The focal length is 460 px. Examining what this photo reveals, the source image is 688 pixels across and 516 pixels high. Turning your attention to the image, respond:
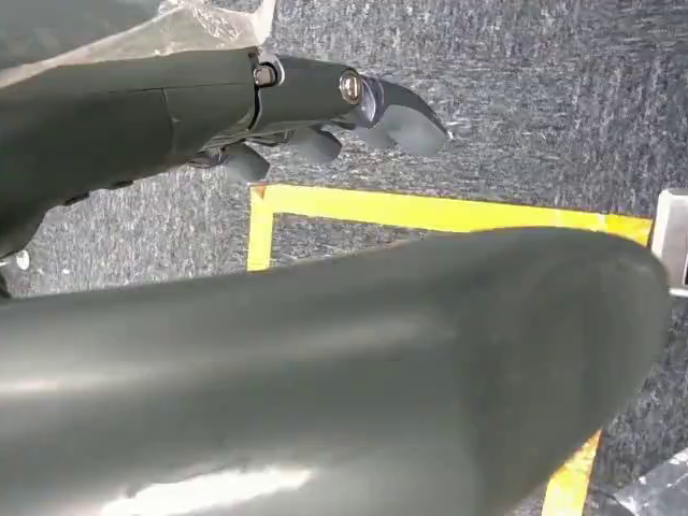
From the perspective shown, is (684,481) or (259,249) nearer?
(684,481)

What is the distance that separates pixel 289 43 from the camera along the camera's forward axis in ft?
2.110

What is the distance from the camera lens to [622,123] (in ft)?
1.643

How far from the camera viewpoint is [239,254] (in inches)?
29.16

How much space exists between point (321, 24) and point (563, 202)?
385 mm

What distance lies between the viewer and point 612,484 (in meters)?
0.549

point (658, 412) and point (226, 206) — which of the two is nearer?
point (658, 412)

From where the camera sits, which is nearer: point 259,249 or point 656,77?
point 656,77

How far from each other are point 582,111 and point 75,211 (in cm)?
88.0

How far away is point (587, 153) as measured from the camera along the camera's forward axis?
51.8 cm

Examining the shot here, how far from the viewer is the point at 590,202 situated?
0.522 metres

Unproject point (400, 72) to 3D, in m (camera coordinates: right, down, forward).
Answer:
(0.070, -0.235, 0.588)

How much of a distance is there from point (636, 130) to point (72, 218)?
94.3 cm

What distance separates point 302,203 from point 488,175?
260 millimetres

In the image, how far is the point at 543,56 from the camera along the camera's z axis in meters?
0.522

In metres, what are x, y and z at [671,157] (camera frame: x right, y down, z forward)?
(0.334, -0.103, 0.489)

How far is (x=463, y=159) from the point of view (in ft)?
1.878

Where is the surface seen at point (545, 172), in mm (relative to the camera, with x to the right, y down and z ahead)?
(228, -97, 537)

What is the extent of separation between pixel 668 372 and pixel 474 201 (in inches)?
10.89

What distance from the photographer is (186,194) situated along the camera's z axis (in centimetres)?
76.4

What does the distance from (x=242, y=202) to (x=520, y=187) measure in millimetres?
405
